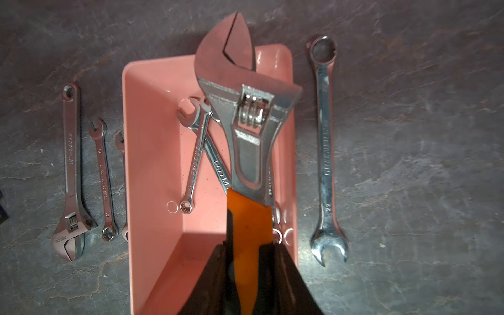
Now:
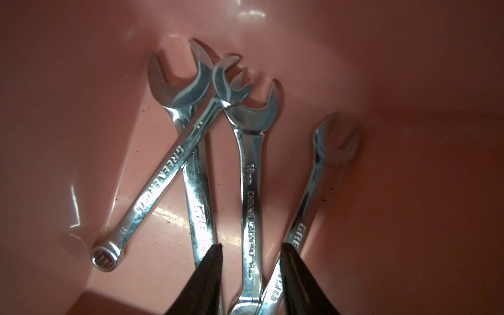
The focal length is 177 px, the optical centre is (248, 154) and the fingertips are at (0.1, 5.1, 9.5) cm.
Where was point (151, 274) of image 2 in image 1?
[209, 210]
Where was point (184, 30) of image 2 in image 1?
[185, 96]
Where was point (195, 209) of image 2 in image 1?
[215, 165]
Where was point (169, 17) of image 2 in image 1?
[178, 94]
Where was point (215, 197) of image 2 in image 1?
[222, 157]
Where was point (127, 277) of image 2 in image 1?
[199, 216]
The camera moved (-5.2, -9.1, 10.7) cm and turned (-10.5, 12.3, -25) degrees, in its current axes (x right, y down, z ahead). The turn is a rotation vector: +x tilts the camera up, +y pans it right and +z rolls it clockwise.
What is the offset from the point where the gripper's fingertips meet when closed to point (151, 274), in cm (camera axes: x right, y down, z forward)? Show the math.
Same point in image 1: (209, 210)
Lens distortion: small
With the camera's turn undone = (209, 210) rotated by (10.5, -12.3, 25) degrees = (155, 149)
Disparity in y = 149 − 274 = -125 px
Pixels from centre = 149 − 154 = -5 px
Depth = (focal length × move down − pixels from centre × move ahead) ÷ disparity = (177 × (-9.1) − (-5) × 10.7) ÷ (-125) = (-1610.7 − (-53.5)) ÷ (-125) = -1557.2 ÷ (-125) = 12.5 cm
Right of the camera ≈ -6.9 cm
Down from the camera ≈ 7.9 cm
From the fingertips = (right, down, depth) − fingertips = (-6.9, 7.9, 12.5) − (0.1, 5.1, 9.5) = (-7.0, 2.8, 3.0) cm
If I closed now, would that point be between the fingertips? no
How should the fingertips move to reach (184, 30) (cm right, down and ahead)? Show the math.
Same point in image 1: (185, 96)
Lens distortion: small, but non-square pixels can throw off triangulation
Depth ≈ 9.5 cm
Right of the camera ≈ -3.4 cm
Down from the camera ≈ -6.2 cm
From the fingertips = (right, down, depth) − fingertips = (-3.4, -6.2, 9.5) − (0.1, 5.1, 9.5) = (-3.5, -11.3, 0.0) cm
If I closed now, would that point be between the fingertips? no
